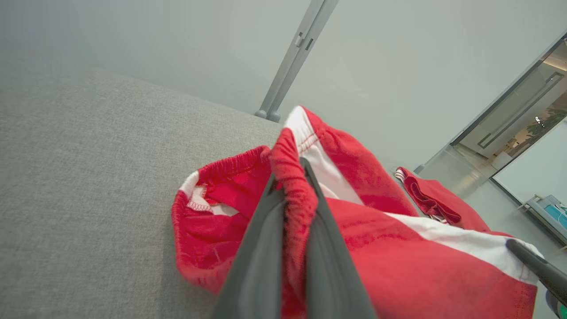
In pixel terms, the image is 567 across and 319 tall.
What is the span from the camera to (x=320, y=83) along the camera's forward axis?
70.4cm

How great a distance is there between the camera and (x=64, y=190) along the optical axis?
148 mm

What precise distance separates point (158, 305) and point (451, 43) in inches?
39.22

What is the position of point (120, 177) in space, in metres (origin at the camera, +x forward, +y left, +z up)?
(0.175, 0.134, -0.021)

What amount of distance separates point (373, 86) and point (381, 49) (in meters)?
0.125

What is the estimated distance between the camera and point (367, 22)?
61.1 cm

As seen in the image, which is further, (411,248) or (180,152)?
(180,152)

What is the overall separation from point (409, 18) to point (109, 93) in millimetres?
772

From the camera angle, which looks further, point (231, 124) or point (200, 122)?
point (231, 124)

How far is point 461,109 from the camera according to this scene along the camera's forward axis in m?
0.942

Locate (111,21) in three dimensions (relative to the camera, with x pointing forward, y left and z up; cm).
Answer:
(47.1, 38.9, 29.6)

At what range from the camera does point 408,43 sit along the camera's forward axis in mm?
681

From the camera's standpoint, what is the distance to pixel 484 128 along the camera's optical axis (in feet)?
11.812

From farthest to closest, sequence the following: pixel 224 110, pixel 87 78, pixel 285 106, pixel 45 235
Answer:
pixel 285 106
pixel 224 110
pixel 87 78
pixel 45 235

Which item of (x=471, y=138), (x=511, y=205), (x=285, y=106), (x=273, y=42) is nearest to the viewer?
(x=273, y=42)

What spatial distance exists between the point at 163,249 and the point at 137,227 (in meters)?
0.025

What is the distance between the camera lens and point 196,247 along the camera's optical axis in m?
0.164

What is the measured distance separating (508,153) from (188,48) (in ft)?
16.971

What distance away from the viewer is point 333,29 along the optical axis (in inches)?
23.76

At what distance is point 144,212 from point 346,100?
730 mm

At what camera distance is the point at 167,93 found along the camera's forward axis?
0.313 metres

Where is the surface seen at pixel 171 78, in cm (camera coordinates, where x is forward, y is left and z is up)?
(58.0, 30.2, 20.0)

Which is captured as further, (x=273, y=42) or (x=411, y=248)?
(x=273, y=42)
